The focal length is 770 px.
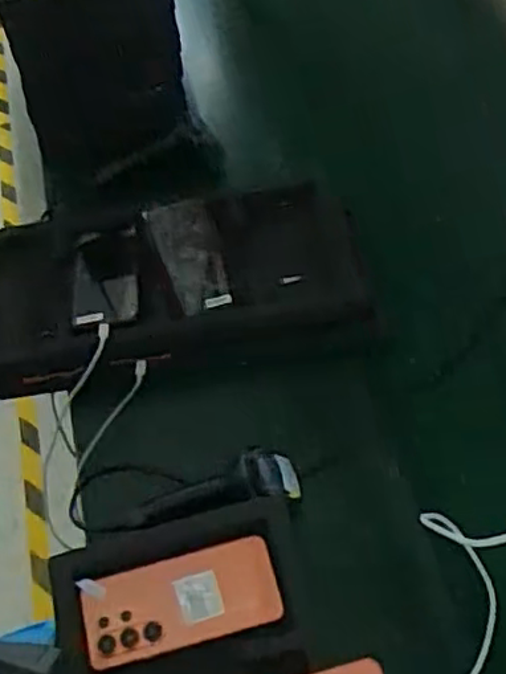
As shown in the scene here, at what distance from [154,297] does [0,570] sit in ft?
2.69

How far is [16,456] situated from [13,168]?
901 mm

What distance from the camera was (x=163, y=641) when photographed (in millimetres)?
644

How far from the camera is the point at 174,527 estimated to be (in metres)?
0.70

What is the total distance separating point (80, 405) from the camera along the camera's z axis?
2.864 feet

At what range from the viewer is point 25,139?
2171mm

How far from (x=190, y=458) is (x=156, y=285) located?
0.717ft

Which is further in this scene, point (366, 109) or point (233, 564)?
point (366, 109)

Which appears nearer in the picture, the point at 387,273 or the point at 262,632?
the point at 262,632

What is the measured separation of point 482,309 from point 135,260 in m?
0.42

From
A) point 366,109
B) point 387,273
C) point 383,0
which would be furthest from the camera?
point 366,109

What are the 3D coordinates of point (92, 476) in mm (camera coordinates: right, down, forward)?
(-184, 159, 864)

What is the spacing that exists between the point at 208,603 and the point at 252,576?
1.74 inches

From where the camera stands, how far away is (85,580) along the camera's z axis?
0.67 m

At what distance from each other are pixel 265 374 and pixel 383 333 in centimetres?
14.6

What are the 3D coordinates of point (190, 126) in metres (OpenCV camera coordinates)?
(-0.091, -0.302, 1.106)

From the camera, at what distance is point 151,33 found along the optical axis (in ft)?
3.40

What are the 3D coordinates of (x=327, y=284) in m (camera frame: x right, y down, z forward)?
(0.092, -0.065, 0.953)

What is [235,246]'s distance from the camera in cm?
98.2

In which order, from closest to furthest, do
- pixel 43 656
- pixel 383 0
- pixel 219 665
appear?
1. pixel 43 656
2. pixel 219 665
3. pixel 383 0

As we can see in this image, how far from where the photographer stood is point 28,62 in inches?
40.96

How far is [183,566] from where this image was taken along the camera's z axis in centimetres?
67.5

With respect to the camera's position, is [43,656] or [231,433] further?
[231,433]
